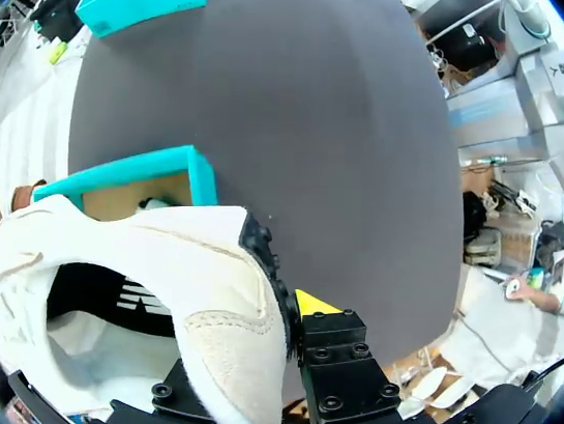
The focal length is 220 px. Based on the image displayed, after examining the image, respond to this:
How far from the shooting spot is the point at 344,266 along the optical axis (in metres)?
0.41

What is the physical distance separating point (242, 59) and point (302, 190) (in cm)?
28.3

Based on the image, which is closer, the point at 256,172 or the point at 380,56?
the point at 256,172

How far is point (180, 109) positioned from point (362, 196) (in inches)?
15.05

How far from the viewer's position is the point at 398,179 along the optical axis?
16.72 inches

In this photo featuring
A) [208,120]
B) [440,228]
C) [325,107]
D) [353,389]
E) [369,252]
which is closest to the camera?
[353,389]

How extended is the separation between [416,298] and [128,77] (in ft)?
2.79

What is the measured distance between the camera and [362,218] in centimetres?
41.3

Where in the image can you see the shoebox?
[128, 171]

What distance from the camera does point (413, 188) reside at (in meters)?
0.43

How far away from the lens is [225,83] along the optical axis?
346 mm

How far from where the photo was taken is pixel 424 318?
0.48 meters

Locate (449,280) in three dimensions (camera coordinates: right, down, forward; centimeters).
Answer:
(50.0, 20.6, 48.8)

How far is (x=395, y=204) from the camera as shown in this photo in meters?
0.43

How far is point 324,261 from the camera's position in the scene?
40.3 cm

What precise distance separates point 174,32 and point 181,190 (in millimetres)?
359

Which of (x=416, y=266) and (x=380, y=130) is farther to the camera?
(x=416, y=266)

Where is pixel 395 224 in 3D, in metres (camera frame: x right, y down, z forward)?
(0.247, 0.028, 0.430)
